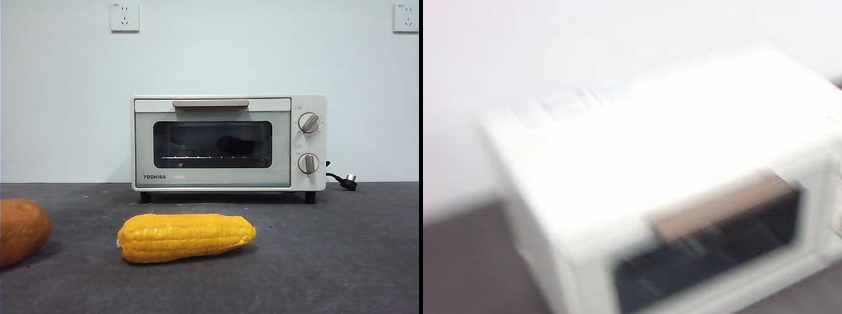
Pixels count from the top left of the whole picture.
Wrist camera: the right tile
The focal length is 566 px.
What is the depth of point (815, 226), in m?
0.631
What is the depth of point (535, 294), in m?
0.688
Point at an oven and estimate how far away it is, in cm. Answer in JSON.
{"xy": [682, 139], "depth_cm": 55.5}
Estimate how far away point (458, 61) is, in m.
0.707
